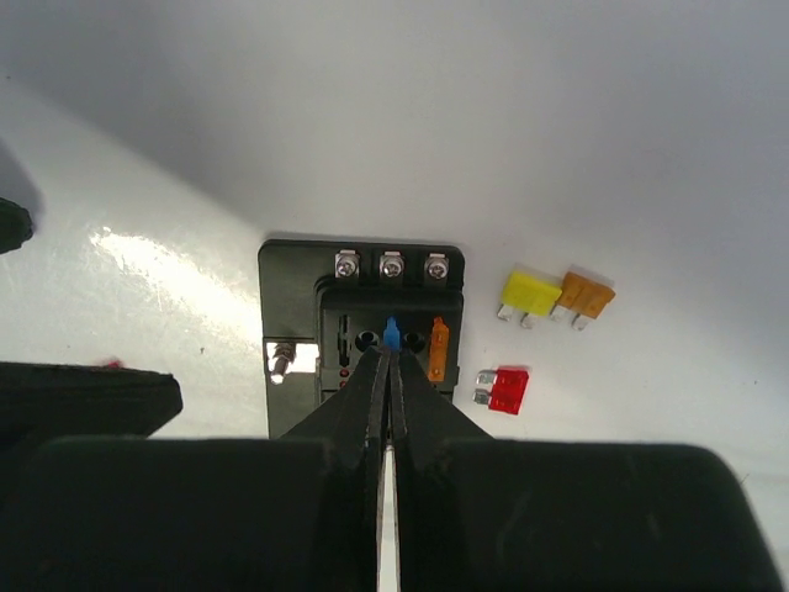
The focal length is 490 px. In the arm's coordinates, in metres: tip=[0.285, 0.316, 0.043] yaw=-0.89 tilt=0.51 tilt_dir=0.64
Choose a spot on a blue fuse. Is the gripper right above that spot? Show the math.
Blue fuse: at (390, 333)
Going straight down, the gripper lands at: (380, 338)
Offset right in the image ≈ 0.004 m
Offset up in the image ≈ 0.005 m
Image right, in the arm's axes = (cos(yaw), sin(yaw)) = (cos(-0.89), sin(-0.89)) = (0.629, -0.777)
Image up, in the arm's axes = (-sin(yaw), cos(yaw)) = (0.777, 0.629)
Move = offset right × image right + offset up × image up = 0.004 × (0.629, -0.777) + 0.005 × (0.777, 0.629) = (0.006, 0.000) m
New position = tip + move = (0.285, 0.316) + (0.006, 0.000) = (0.291, 0.316) m
Distance to move = √(0.006² + 0.000²) = 0.006 m
Lined up (within 0.02 m)? 0.006 < 0.02, so yes
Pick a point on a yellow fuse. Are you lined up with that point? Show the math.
Yellow fuse: at (527, 295)
Going straight down, the gripper lands at: (380, 338)
Offset right in the image ≈ 0.052 m
Offset up in the image ≈ 0.010 m
Image right, in the arm's axes = (cos(yaw), sin(yaw)) = (cos(-0.89), sin(-0.89)) = (0.629, -0.777)
Image up, in the arm's axes = (-sin(yaw), cos(yaw)) = (0.777, 0.629)
Move = offset right × image right + offset up × image up = 0.052 × (0.629, -0.777) + 0.010 × (0.777, 0.629) = (0.040, -0.034) m
New position = tip + move = (0.285, 0.316) + (0.040, -0.034) = (0.325, 0.282) m
Distance to move = √(0.040² + (-0.034)²) = 0.052 m
Lined up (within 0.02 m)? 0.052 ≥ 0.02, so no
